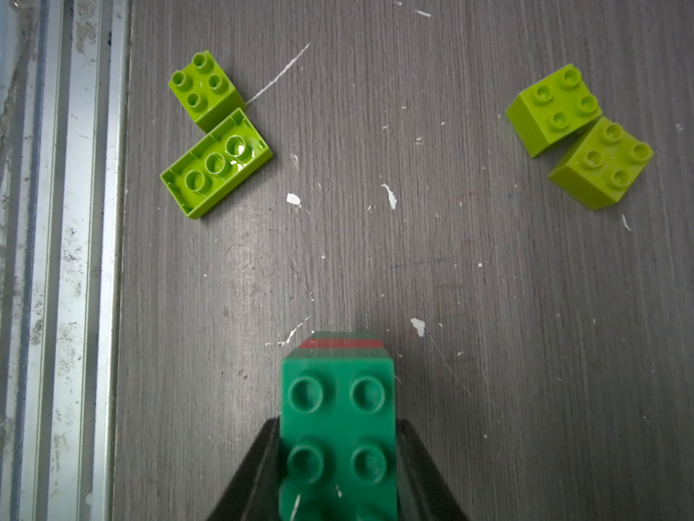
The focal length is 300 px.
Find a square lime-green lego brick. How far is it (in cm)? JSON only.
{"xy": [554, 108], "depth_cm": 16.2}
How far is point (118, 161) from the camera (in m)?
0.205
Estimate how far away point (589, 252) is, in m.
0.173
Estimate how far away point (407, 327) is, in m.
0.179
